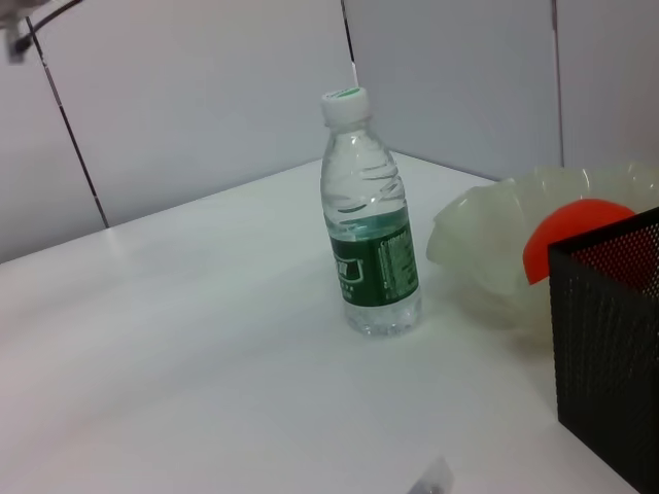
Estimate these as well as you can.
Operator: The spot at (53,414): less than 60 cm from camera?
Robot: Yes.
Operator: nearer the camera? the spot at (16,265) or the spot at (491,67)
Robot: The spot at (491,67).
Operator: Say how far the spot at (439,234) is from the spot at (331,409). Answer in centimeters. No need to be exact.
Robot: 17 cm.
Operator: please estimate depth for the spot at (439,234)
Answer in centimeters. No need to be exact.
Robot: 49 cm.
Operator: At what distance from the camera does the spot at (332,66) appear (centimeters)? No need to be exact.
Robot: 91 cm.
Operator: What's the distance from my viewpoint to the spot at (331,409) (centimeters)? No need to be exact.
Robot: 40 cm.
